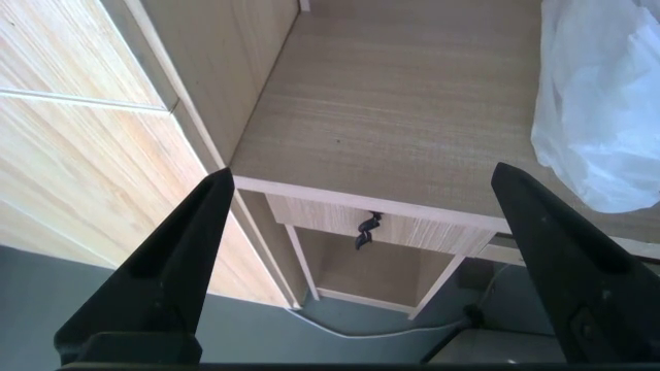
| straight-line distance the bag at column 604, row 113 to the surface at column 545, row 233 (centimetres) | 26 |
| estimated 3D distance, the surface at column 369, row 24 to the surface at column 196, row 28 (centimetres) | 29 |
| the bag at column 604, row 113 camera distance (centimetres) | 28 |
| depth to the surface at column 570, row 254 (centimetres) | 9 |
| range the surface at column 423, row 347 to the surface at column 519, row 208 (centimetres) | 91 |
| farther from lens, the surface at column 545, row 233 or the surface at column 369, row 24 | surface at column 369, row 24 |
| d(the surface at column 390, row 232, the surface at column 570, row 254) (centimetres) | 36 |
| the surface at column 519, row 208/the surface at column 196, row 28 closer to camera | surface at column 519, row 208 |
